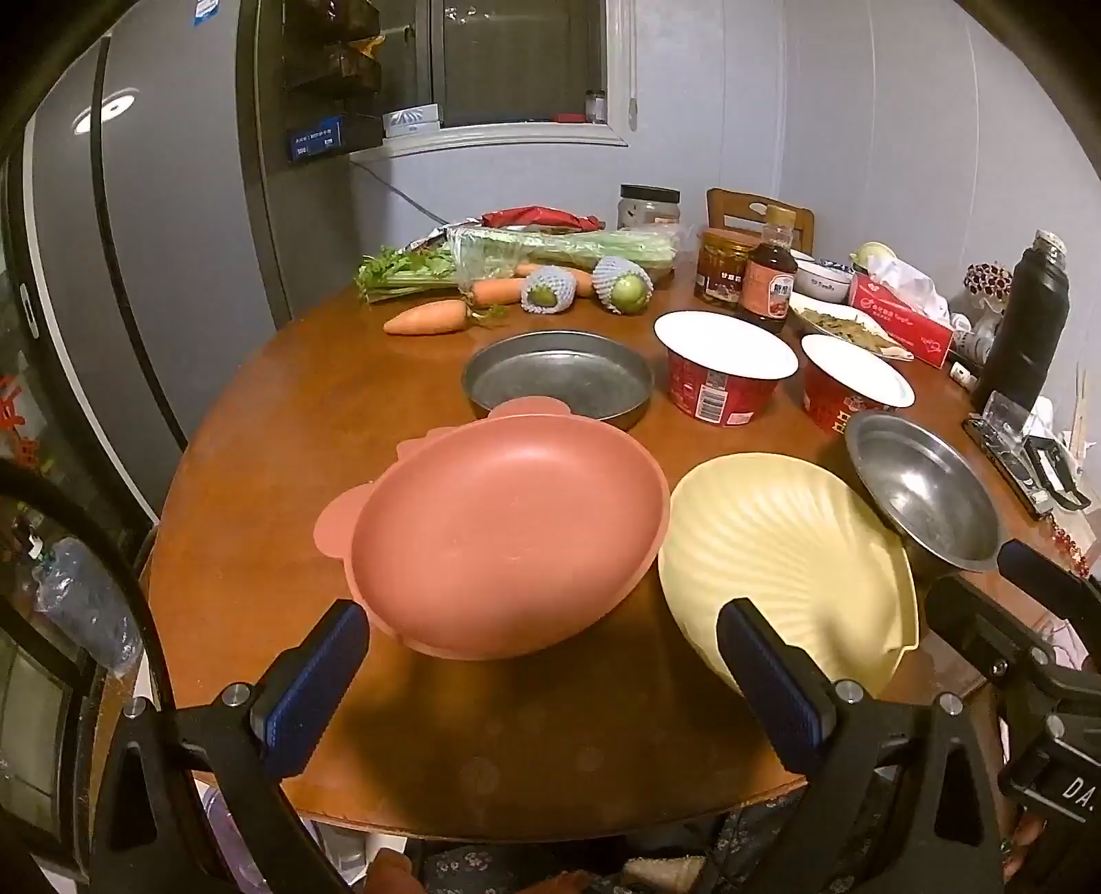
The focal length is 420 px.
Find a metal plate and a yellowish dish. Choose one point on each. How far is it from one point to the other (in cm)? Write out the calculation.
Metal plate: at (605, 379), depth ≈ 32.1 cm
Yellowish dish: at (770, 529), depth ≈ 20.4 cm
Gap across the image ≈ 12.8 cm
Depth gap = 32.1 - 20.4 = 11.7 cm
Distance = sqrt(gap across the image^2 + depth gap^2) = sqrt(12.8^2 + 11.7^2) = 17.3 cm
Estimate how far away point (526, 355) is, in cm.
34.4
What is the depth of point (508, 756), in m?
0.136
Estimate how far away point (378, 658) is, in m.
0.163
